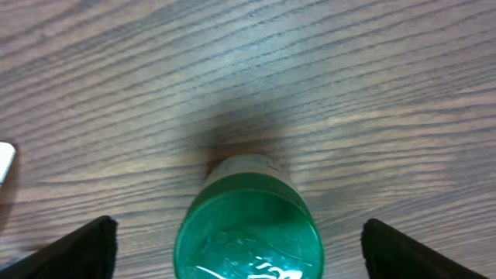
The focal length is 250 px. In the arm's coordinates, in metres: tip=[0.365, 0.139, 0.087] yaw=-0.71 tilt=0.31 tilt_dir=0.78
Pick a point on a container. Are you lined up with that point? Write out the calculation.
Container: at (249, 237)
Going straight down, the gripper lands at: (245, 230)
Gap right in the image ≈ 0.001 m
Gap up in the image ≈ 0.000 m
Image right, in the arm's axes = (cos(yaw), sin(yaw)) = (cos(-0.71), sin(-0.71)) = (0.758, -0.652)
Image up, in the arm's axes = (-sin(yaw), cos(yaw)) = (0.652, 0.758)
Move = gap right × image right + gap up × image up = 0.001 × (0.758, -0.652) + 0.000 × (0.652, 0.758) = (0.001, -0.001) m
Target = tip + move = (0.365, 0.139) + (0.001, -0.001) = (0.366, 0.138) m
Distance to move = √(0.001² + (-0.001)²) = 0.001 m
Lined up (within 0.02 m)? 0.001 < 0.02, so yes
